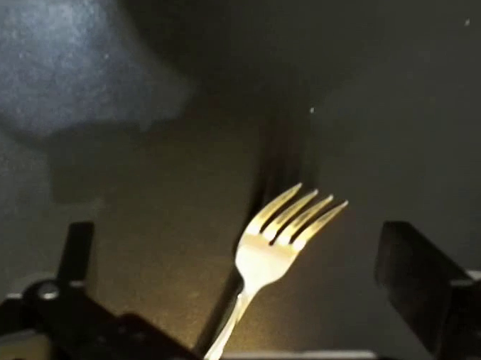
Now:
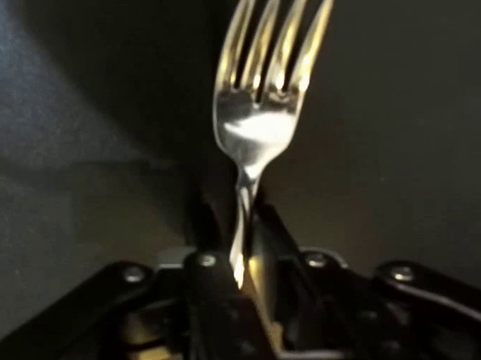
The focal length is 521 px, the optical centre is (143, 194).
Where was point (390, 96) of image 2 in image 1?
[378, 248]
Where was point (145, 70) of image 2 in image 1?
[226, 186]
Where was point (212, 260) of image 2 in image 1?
on the gripper
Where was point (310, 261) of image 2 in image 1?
on the gripper
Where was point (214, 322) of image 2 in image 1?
on the gripper
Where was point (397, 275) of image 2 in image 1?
on the gripper
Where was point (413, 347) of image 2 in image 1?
on the gripper
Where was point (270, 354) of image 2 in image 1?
on the gripper
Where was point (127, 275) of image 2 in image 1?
on the gripper
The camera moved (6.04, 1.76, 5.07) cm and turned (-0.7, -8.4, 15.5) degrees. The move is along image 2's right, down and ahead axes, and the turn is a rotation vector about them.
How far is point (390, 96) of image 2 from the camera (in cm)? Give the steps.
Same point in image 1: (378, 248)
Lens distortion: small
Corrected for the turn = (378, 248) rotated by (0.7, 8.4, -15.5) degrees = (482, 165)
Parallax in x = 482 − 390 = 92 px
Pixels from centre = 482 − 143 = 339 px
Depth = (focal length × move right − pixels from centre × move ahead) ÷ parallax = (521 × 6.04 − 339 × 5.07) ÷ 92 = (3146.84 − 1718.73) ÷ 92 = 1428.11 ÷ 92 = 15.5 cm
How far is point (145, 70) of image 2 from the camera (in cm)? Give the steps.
Same point in image 1: (226, 186)
Lens distortion: small
Corrected for the turn = (226, 186) rotated by (0.7, 8.4, -15.5) degrees = (300, 146)
Parallax in x = 300 − 145 = 155 px
Pixels from centre = 300 − 143 = 157 px
Depth = (focal length × move right − pixels from centre × move ahead) ÷ parallax = (521 × 6.04 − 157 × 5.07) ÷ 155 = (3146.84 − 795.99) ÷ 155 = 2350.85 ÷ 155 = 15.2 cm
